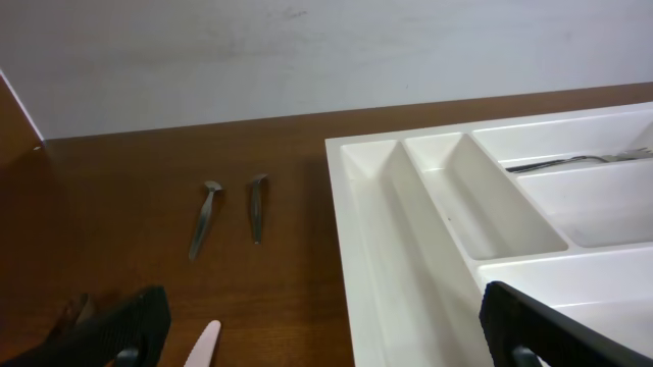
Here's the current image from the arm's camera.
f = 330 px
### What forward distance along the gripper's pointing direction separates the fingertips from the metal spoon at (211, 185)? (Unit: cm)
Estimated 32.2 centimeters.

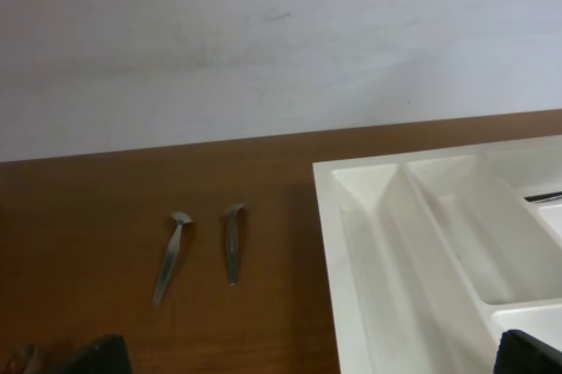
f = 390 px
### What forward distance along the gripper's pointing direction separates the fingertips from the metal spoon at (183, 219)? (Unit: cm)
Estimated 31.5 centimeters.

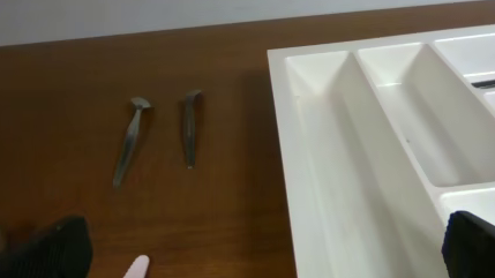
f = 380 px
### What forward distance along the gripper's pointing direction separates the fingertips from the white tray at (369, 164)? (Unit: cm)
Estimated 20.9 centimeters.

